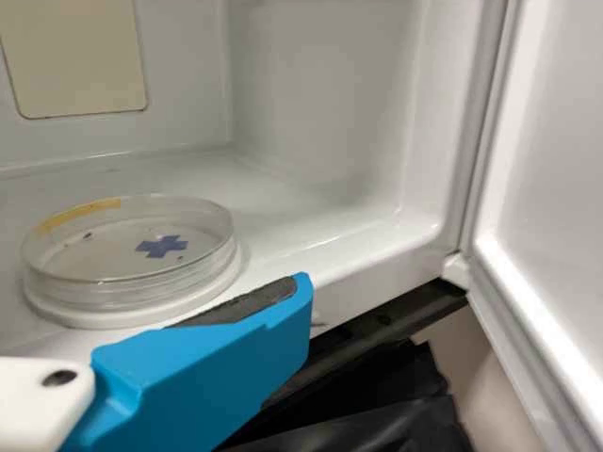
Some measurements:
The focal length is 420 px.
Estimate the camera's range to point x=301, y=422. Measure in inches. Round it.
9 inches
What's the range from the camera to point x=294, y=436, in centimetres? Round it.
23 centimetres
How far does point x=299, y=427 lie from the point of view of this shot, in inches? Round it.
9 inches
